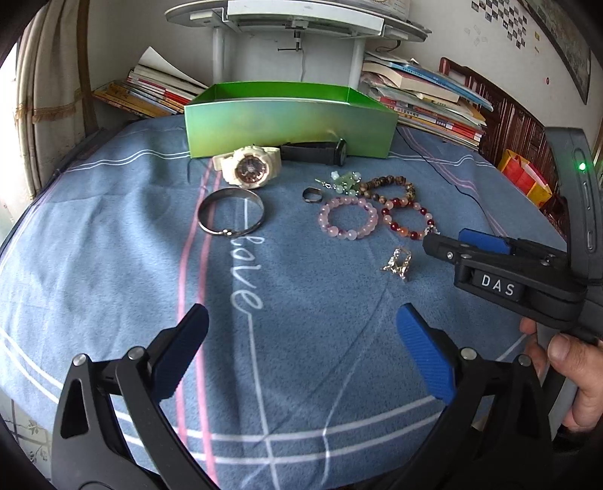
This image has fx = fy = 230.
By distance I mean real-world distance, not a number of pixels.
The point at (365, 86) and the point at (279, 325) are 56.6 centimetres apart.
The camera is separated from the point at (187, 111) by 21.6 centimetres.
From the viewpoint of this photo, the point at (415, 97) is 37.2 centimetres away.
As for the point at (349, 387) and the point at (373, 88), the farther away is the point at (373, 88).
The estimated distance from the point at (475, 256) to the point at (415, 97) is 42.7 centimetres.
From the camera's viewpoint, the closer of the point at (365, 86) and the point at (475, 256) is the point at (475, 256).
Measured from the camera, the point at (279, 325) is 12.9 centimetres away.
Between the point at (349, 387) and the point at (187, 111), the distance is 29.8 centimetres.
